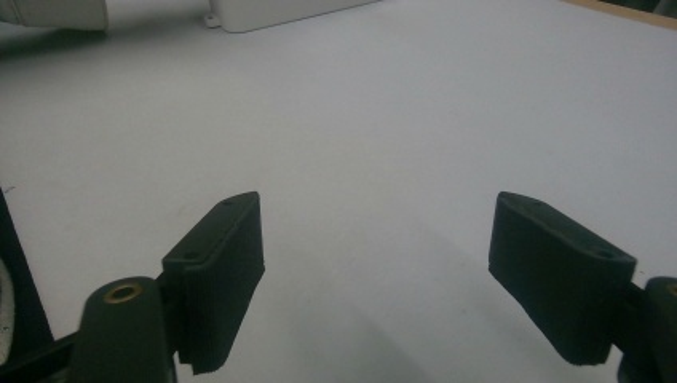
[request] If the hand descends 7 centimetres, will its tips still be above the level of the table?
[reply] No.
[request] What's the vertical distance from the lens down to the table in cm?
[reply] ~13.8 centimetres.
